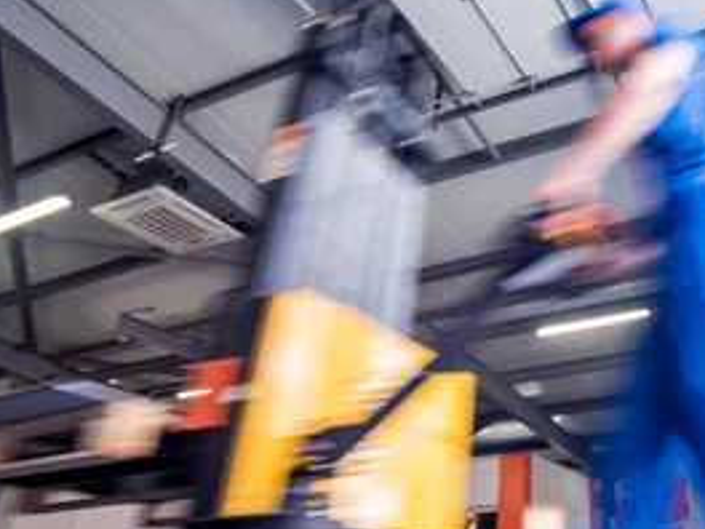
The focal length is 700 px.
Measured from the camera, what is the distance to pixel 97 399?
245cm

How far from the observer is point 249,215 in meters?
5.96

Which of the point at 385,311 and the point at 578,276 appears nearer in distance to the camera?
the point at 578,276

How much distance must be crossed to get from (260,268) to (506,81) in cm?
261

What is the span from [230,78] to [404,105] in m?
2.27

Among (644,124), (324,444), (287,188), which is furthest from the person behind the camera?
(287,188)

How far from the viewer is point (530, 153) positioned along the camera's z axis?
5274mm

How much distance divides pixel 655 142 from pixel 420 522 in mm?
1523

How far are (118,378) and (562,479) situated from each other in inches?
260

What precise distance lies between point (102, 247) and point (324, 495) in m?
6.11

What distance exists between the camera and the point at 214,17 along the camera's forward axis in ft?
15.6

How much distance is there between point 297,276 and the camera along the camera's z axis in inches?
95.5

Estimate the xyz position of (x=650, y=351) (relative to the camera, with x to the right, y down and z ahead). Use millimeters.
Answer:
(716, 209, 1574)

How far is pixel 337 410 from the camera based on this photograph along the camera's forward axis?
220 cm

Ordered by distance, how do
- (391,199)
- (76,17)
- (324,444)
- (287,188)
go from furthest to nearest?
(76,17) → (391,199) → (287,188) → (324,444)

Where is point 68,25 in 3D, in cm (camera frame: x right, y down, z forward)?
(-181, -158, 496)

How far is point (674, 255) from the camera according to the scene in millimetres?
1464

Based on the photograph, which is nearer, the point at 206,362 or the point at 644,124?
the point at 644,124

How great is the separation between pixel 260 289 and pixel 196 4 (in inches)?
119

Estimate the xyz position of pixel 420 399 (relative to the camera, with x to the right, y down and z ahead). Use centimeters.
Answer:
(26, 47, 245)

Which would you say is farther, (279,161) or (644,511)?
(279,161)

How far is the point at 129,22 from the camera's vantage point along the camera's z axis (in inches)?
192

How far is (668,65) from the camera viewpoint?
5.15ft
